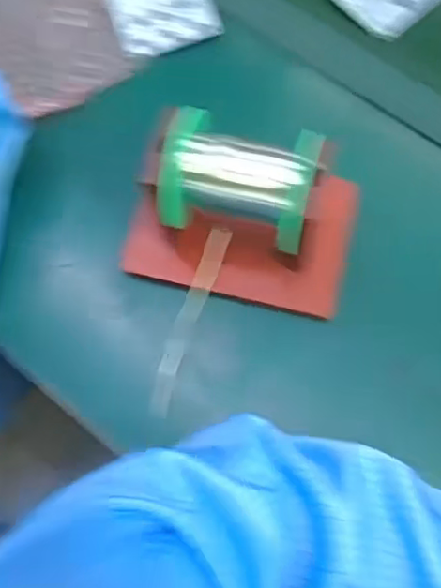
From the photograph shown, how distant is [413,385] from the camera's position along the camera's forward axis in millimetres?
467

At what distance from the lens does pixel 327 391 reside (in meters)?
0.498

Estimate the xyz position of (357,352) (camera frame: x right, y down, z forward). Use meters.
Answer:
(0.114, 0.048, 0.495)

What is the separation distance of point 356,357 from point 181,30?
0.974 ft

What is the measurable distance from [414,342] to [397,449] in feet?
0.277

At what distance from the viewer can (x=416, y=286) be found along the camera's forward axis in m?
0.471

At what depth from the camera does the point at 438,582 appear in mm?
258

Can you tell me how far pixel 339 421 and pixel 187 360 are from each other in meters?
0.178

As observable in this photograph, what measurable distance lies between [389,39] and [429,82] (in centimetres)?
4.9

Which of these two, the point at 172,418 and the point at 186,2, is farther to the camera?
the point at 186,2

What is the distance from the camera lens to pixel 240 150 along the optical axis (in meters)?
0.321

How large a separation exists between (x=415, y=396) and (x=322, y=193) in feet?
0.604

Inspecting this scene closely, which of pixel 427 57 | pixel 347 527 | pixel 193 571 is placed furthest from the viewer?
pixel 427 57

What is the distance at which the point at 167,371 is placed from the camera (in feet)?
1.201

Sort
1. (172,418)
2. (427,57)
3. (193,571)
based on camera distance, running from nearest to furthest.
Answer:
(193,571), (172,418), (427,57)

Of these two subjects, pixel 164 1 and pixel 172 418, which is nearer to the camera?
pixel 172 418

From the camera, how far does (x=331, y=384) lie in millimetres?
499

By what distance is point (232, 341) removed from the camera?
0.384 m

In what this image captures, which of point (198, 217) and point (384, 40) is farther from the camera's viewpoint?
point (384, 40)

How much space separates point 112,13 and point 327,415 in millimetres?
367

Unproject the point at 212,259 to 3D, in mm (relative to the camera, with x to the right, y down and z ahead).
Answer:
(-5, -22, 371)

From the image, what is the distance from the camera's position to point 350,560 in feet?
0.847

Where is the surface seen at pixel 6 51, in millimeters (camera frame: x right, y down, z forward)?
(-161, -184, 455)
